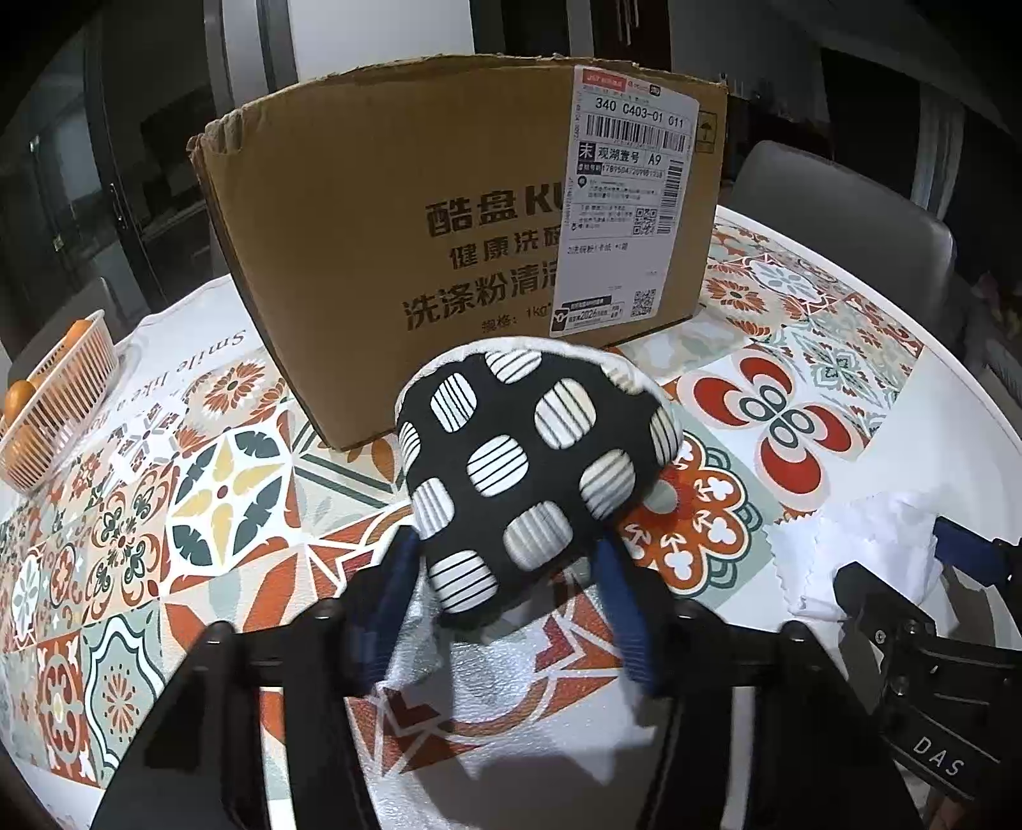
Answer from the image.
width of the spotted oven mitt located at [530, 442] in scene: 78 mm
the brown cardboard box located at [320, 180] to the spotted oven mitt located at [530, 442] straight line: 101 mm
